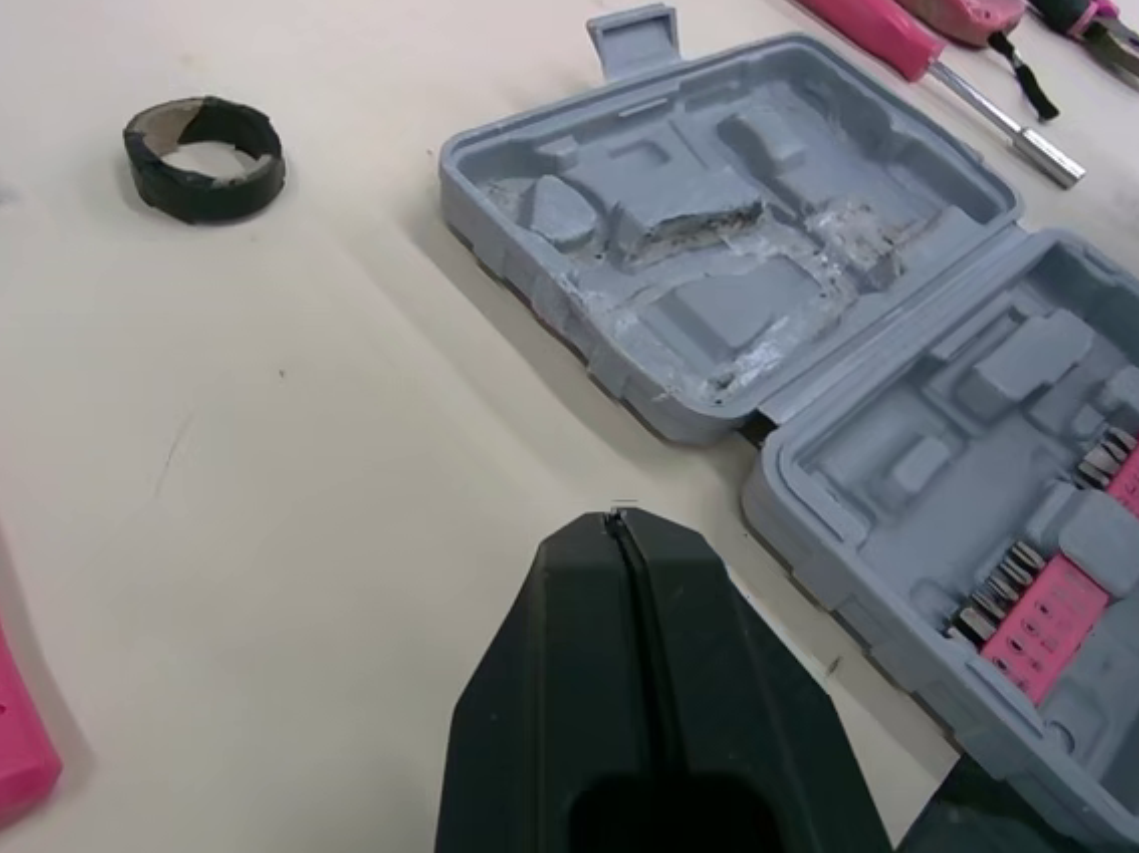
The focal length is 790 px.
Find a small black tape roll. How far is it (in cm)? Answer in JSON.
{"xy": [189, 197], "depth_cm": 21.1}
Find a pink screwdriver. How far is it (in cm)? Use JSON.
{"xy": [890, 47], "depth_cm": 37.6}
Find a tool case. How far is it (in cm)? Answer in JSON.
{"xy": [752, 237], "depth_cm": 26.0}
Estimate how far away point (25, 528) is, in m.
0.163
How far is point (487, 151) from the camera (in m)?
0.235
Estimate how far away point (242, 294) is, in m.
0.209
